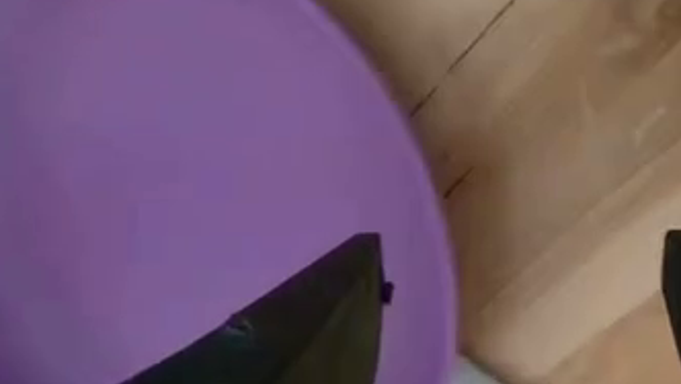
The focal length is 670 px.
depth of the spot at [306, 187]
Approximately 21.3 cm.
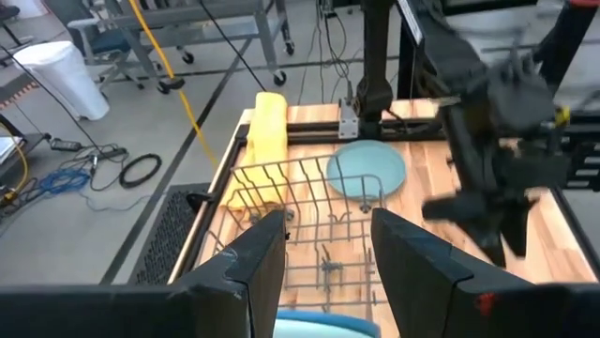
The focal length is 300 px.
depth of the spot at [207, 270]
Approximately 6.2 cm.
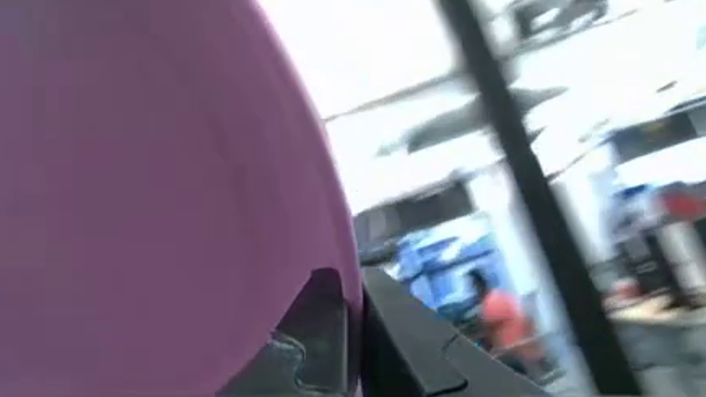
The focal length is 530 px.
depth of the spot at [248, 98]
Approximately 11.4 cm.
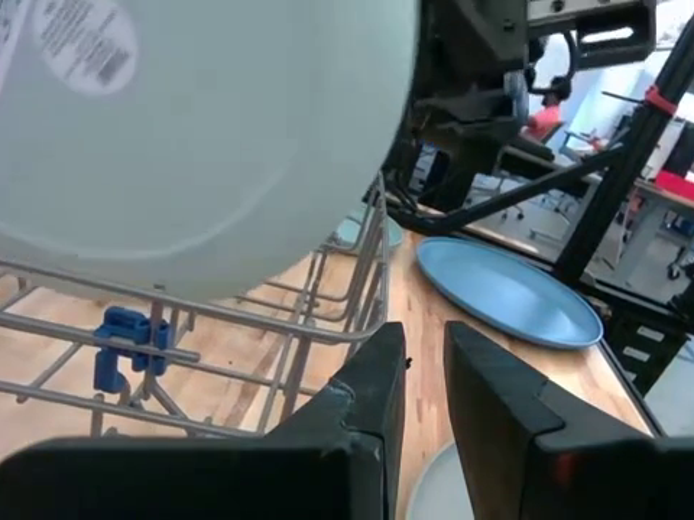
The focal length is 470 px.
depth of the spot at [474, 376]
Approximately 7.9 cm.
